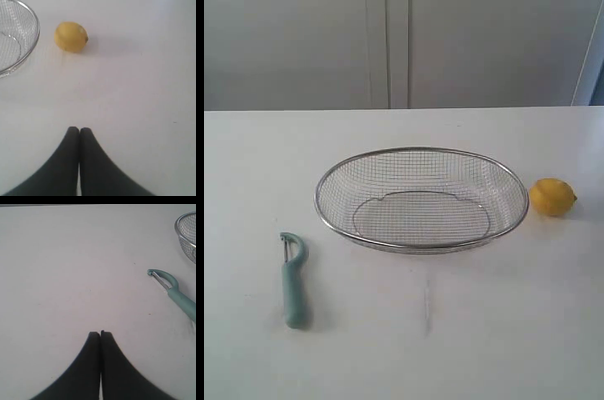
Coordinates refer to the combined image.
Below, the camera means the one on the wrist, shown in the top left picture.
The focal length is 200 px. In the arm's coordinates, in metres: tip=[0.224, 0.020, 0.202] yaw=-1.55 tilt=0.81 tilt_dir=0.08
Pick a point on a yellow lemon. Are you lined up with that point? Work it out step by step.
Yellow lemon: pixel (70, 36)
Where the gripper would land, going straight down: (83, 170)
Gap right in the image ≈ -0.024 m
Gap up in the image ≈ 0.231 m
Image right, in the arm's axes = (cos(yaw), sin(yaw)) = (cos(-1.55), sin(-1.55)) = (0.021, -1.000)
Image up, in the arm's axes = (-sin(yaw), cos(yaw)) = (1.000, 0.021)
Move = gap right × image right + gap up × image up = -0.024 × (0.021, -1.000) + 0.231 × (1.000, 0.021) = (0.230, 0.029) m
New position = tip + move = (0.224, 0.020) + (0.230, 0.029) = (0.454, 0.049) m
Length of the move = √(0.230² + 0.029²) = 0.232 m
Lined up (within 0.02 m)? 0.232 ≥ 0.02, so no
